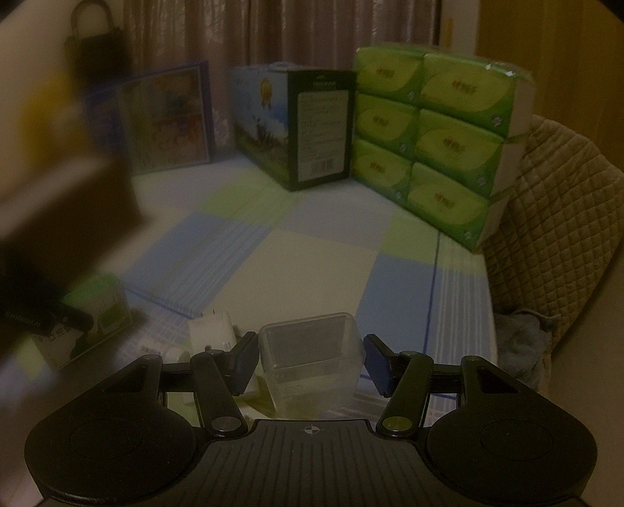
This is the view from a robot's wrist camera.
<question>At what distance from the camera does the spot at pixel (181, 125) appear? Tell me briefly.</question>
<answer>It's roughly 50.0cm from the lens.</answer>
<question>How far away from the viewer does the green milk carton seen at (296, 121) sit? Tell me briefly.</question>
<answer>39.7cm or so.</answer>
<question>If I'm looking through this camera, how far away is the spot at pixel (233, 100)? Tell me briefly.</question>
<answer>54.1cm.</answer>
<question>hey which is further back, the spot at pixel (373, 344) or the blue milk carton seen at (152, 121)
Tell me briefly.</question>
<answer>Farther: the blue milk carton seen at (152, 121)</answer>
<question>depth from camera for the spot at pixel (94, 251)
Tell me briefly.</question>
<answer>Its depth is about 34.1cm.</answer>
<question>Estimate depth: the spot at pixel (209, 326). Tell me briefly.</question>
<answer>24.7cm.</answer>
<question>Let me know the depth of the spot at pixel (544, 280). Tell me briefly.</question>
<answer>That's 49.3cm.</answer>
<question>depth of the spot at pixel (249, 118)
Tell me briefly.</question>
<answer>Its depth is about 50.2cm.</answer>
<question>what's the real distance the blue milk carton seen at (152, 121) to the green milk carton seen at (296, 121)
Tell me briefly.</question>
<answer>Best guess: 32.2cm.</answer>
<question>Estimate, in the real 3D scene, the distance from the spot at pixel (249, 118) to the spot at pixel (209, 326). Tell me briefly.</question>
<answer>Straight line: 42.7cm.</answer>
